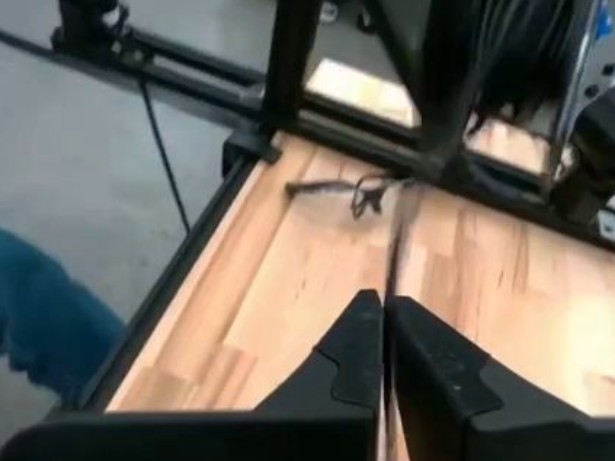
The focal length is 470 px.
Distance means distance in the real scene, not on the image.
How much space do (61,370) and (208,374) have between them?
41.0 centimetres

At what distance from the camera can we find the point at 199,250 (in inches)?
17.03

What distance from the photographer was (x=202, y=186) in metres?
1.479

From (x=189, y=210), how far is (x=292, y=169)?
94.8cm

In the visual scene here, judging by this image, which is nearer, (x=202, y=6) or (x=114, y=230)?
(x=114, y=230)

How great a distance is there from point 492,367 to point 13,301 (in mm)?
655

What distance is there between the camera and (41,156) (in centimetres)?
144.4

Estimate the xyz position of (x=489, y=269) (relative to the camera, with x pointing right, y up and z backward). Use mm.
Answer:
(190, -41, -477)

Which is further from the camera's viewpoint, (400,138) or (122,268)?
(122,268)

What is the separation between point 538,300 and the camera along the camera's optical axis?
0.463 meters

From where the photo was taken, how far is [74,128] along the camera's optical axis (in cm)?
153.7

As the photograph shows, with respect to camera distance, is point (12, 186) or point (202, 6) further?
point (202, 6)

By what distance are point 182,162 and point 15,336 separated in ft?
3.233

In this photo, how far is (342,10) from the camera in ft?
7.722

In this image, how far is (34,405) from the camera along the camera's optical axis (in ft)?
3.308

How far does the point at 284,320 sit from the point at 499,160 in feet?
1.147

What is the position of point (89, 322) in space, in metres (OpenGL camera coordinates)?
(-0.301, -0.127, -0.674)

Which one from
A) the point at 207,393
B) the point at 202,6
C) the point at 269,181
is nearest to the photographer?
the point at 207,393

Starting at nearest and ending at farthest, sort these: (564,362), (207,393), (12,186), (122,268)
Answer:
(207,393), (564,362), (122,268), (12,186)

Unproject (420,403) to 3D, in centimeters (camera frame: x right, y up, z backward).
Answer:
(1.9, -2.9, -7.7)

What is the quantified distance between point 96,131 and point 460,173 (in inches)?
53.05

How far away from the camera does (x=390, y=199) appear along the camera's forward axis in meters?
0.516

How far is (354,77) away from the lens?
65.4 centimetres
